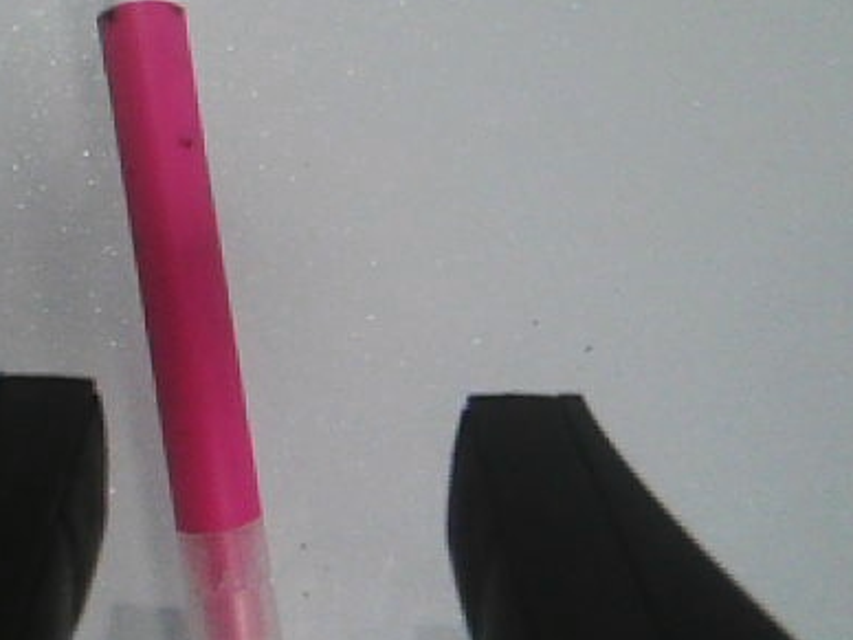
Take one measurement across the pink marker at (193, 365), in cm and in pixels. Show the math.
True span ≈ 1.5 cm
Endpoints: (154, 372), (239, 359)
Apparent span = sqrt((239 - 154)^2 + (372 - 359)^2) = 86 px
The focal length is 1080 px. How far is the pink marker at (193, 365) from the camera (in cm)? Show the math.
Depth = focal length * true span / apparent span = 1080 * 1.5 / 86 = 18.8 cm
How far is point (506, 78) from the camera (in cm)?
21.1
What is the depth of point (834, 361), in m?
0.213
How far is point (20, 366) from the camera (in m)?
0.194
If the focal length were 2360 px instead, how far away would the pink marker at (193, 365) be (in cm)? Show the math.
Depth = focal length * true span / apparent span = 2360 * 1.5 / 86 = 41.2 cm
